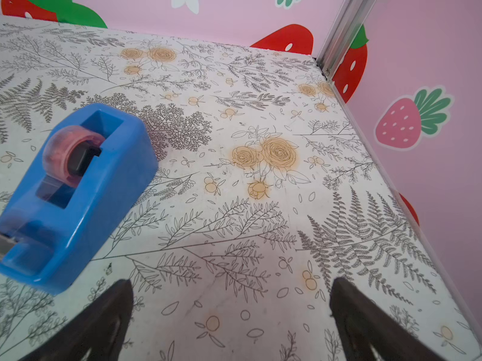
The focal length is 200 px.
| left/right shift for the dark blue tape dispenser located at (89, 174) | Left 9.1 centimeters. |
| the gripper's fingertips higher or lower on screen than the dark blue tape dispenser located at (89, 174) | Lower. |
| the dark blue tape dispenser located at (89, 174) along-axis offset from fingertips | 5.3 centimeters. |
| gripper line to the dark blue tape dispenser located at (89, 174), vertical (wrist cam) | Up 3.1 centimeters. |
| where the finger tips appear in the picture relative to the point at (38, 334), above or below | Above. |
